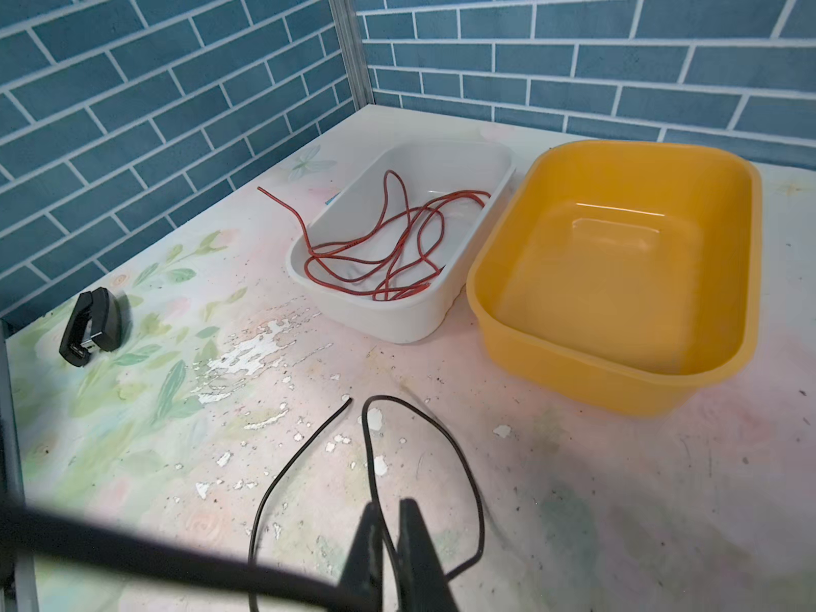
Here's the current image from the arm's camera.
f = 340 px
Q1. Does the left half of the photo contain less or more of the yellow bin at (614, 277) than the right half?
A1. Less

Q2. Splitting the photo down the middle, which half would be safe to throw away if the black stapler is needed, right or left?
A2. Right

Q3. Stitching this image onto the right end of a panorama, would the yellow bin at (614, 277) sit nearer the stitch line than the far edge?
A3. No

Q4. Dragging the black stapler to the left in the image: toward the centre or away from the centre?
A4. Away from the centre

